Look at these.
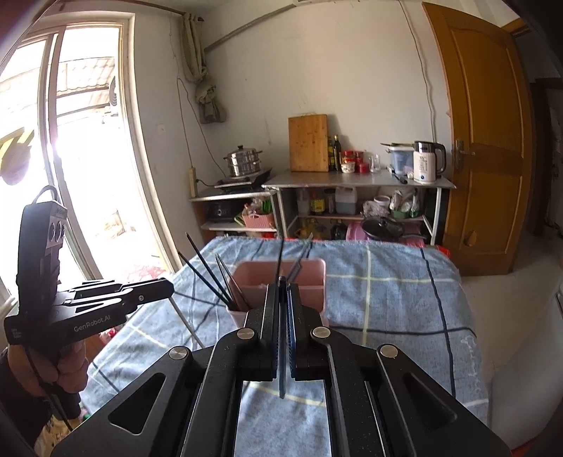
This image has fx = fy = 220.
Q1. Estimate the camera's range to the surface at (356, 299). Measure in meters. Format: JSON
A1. {"answer_m": 0.42}

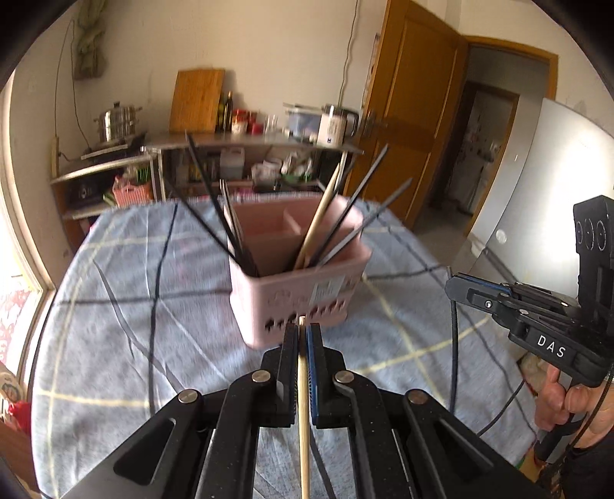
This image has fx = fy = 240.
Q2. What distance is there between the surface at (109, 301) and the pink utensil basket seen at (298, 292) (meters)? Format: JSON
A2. {"answer_m": 0.28}

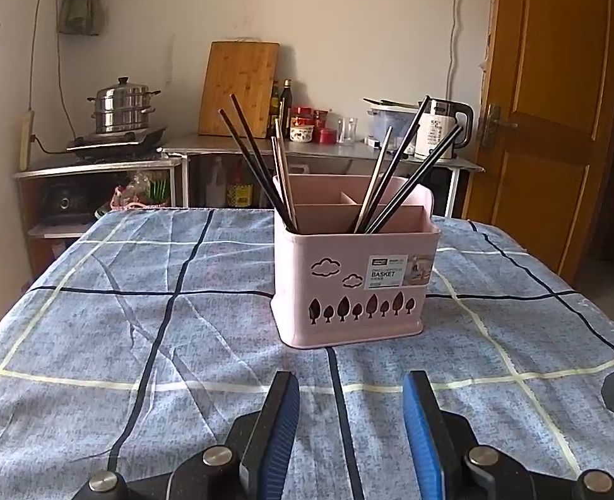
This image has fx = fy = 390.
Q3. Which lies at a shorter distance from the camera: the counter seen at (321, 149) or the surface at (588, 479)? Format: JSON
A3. {"answer": "surface at (588, 479)"}

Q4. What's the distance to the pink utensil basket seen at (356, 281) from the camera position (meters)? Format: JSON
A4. {"answer_m": 0.34}

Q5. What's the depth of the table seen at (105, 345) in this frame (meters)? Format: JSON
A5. {"answer_m": 0.33}

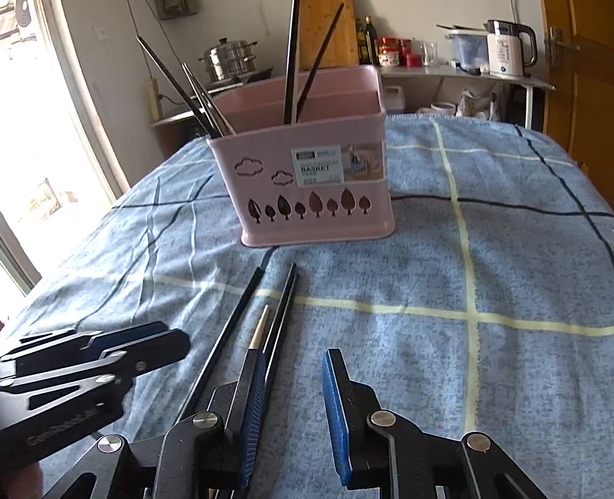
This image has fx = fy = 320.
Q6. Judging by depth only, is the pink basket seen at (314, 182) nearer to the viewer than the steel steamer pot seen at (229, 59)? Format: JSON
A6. {"answer": true}

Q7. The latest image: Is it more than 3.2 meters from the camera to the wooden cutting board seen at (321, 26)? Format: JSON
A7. {"answer": false}

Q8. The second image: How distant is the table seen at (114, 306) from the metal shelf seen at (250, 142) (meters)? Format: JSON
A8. {"answer_m": 1.07}

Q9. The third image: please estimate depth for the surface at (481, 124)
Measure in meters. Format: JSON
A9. {"answer_m": 1.42}

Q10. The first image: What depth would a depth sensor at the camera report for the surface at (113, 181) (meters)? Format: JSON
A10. {"answer_m": 2.54}

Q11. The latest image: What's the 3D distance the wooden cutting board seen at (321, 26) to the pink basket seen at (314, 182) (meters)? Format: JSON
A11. {"answer_m": 1.50}

